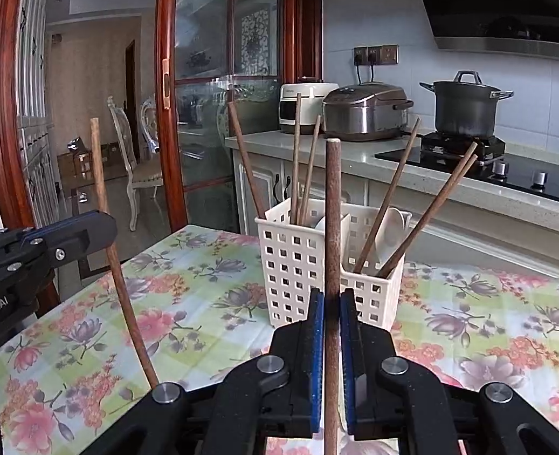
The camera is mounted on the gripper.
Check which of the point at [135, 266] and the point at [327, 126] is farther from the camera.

point at [327, 126]

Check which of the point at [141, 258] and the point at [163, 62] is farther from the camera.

point at [163, 62]

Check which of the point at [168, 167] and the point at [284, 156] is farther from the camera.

point at [168, 167]

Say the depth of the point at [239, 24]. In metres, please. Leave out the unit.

1.434

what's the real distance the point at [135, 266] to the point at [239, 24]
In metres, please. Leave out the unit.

1.376

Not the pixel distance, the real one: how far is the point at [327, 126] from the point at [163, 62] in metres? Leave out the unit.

0.771

